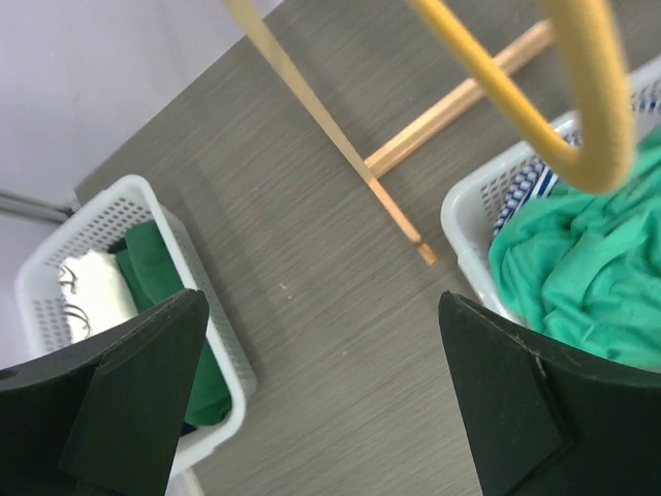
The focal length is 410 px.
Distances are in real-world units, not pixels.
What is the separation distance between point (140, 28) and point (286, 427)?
55.8 cm

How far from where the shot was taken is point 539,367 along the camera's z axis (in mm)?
81

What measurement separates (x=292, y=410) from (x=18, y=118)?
0.54 m

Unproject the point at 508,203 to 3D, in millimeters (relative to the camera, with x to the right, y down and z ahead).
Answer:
(165, -44, 375)

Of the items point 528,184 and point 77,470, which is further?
point 528,184

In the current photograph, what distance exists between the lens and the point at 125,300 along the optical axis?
523 mm

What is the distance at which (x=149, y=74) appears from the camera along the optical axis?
60.1cm

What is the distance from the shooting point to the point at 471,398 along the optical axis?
118 millimetres

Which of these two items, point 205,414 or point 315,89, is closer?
point 205,414

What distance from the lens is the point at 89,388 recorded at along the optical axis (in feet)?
0.25

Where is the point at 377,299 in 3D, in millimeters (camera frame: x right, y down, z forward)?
(56, 60, 496)

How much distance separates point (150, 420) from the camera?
0.10 metres

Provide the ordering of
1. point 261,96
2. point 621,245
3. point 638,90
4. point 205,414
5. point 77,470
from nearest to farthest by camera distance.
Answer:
point 77,470, point 621,245, point 638,90, point 205,414, point 261,96

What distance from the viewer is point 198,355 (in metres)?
0.14

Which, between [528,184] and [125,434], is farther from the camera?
[528,184]

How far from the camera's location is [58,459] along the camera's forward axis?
6.8 centimetres

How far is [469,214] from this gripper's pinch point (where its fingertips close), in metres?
0.29

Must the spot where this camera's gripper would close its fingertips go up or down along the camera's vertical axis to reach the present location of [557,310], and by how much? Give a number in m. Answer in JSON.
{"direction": "down", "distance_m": 0.030}

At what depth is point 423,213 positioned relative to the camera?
0.49 m

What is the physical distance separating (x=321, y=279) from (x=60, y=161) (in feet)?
1.55

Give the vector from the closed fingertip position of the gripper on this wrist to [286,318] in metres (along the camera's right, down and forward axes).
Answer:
(-0.055, 0.071, 0.382)

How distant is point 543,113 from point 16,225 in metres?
0.78

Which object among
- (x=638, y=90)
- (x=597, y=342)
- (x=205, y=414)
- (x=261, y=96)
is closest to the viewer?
(x=597, y=342)

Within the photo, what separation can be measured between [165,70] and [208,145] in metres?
0.13

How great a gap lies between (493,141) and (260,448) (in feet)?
1.57

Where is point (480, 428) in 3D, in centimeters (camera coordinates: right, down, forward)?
(4.1, 4.9, 11.1)

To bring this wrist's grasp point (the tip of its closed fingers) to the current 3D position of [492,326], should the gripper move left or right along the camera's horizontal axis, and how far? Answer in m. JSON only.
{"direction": "right", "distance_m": 0.046}
